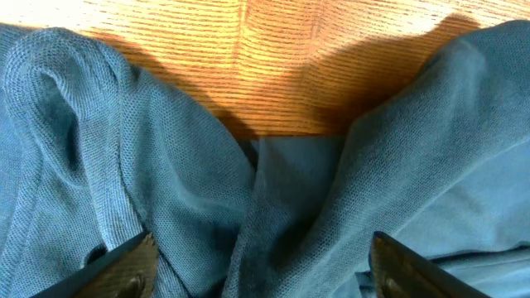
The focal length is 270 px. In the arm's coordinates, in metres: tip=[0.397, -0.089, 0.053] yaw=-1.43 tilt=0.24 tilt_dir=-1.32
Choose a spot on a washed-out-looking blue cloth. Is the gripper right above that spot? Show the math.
Washed-out-looking blue cloth: at (262, 211)
Where the gripper would land: (244, 186)
Error right in the picture ≈ 0.007 m
Error up in the picture ≈ -0.012 m
Picture right, in the arm's axes = (cos(yaw), sin(yaw)) = (cos(-1.43), sin(-1.43)) = (0.140, -0.990)
Picture up, in the arm's axes = (-sin(yaw), cos(yaw)) = (0.990, 0.140)
Move = error right × picture right + error up × picture up = 0.007 × (0.140, -0.990) + (-0.012) × (0.990, 0.140) = (-0.011, -0.009) m
Goal = tip + move = (0.397, -0.089) + (-0.011, -0.009) = (0.386, -0.098) m
Length of the move = √((-0.011)² + (-0.009)²) = 0.014 m
Lined up (within 0.02 m)? 0.014 < 0.02, so yes
